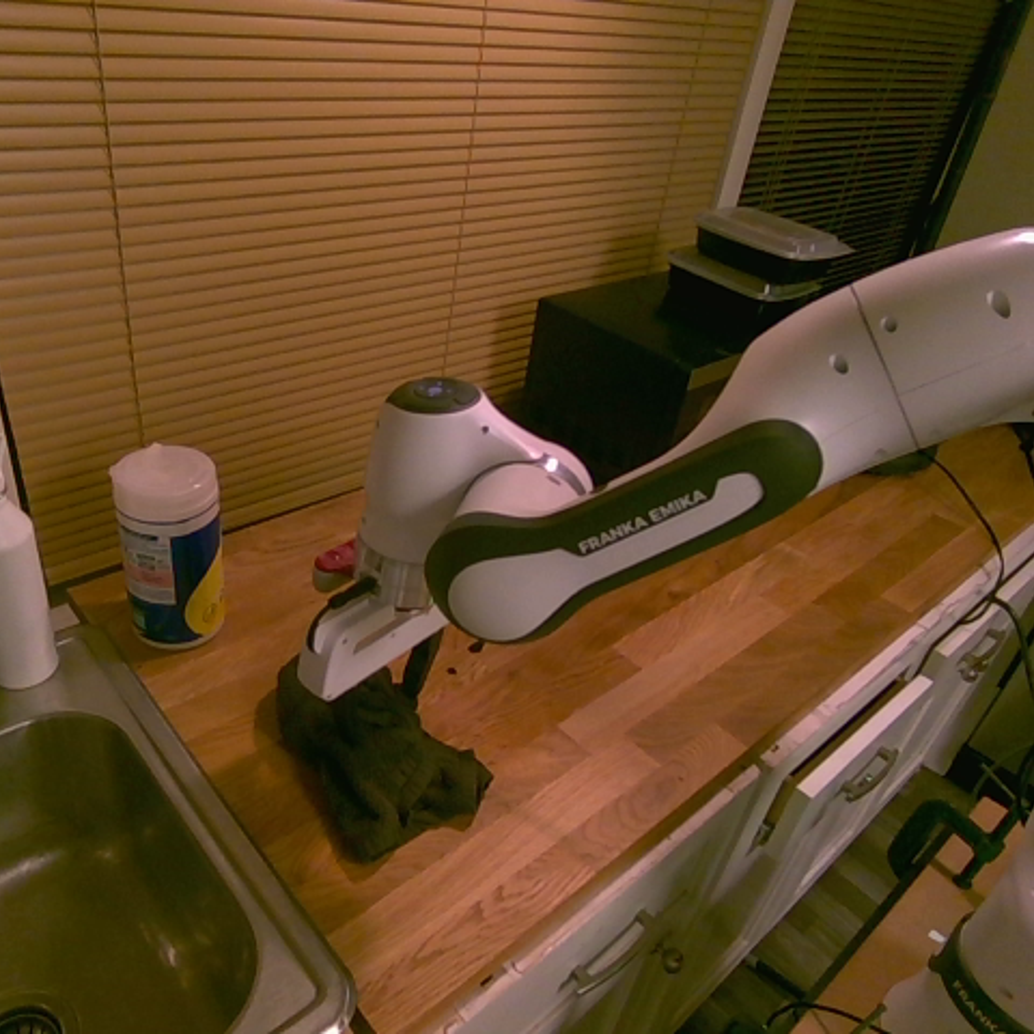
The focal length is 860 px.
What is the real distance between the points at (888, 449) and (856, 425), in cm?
3.3
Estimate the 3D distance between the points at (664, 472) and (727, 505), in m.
0.041
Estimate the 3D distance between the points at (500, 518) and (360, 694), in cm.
26.7
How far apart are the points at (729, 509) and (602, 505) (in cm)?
7.4
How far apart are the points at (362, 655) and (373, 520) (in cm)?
11.8
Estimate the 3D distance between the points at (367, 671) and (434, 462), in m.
0.208
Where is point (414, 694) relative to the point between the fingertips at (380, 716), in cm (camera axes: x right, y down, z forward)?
3.4, -1.7, 1.7
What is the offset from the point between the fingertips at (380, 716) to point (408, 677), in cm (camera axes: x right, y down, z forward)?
2.7, -3.5, 1.5
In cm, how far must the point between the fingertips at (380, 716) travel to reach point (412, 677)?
4.9
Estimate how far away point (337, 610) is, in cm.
67.5
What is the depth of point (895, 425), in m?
0.502
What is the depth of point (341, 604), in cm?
67.5
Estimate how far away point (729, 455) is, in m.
0.501
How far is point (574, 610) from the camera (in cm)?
56.5
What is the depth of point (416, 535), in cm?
66.4
